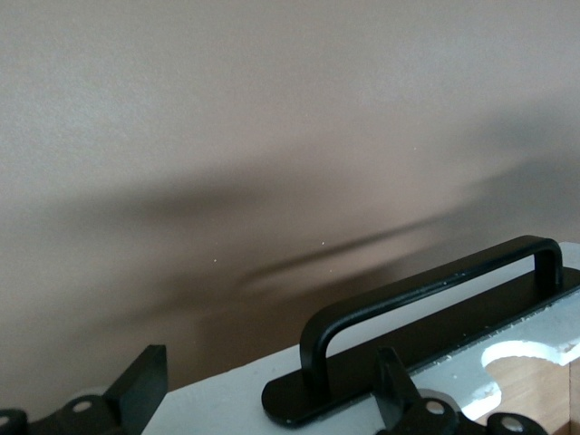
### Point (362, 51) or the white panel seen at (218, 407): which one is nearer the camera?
I'd say the white panel seen at (218, 407).

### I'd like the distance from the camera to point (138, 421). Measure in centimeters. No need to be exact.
I'd estimate 12 cm.

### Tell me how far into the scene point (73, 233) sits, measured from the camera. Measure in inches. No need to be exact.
Its depth is about 9 in.

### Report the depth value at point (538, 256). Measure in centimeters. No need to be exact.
About 21 cm.

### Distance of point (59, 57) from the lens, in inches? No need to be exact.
Estimated at 8 in.

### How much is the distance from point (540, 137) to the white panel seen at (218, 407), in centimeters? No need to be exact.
My estimate is 46 cm.

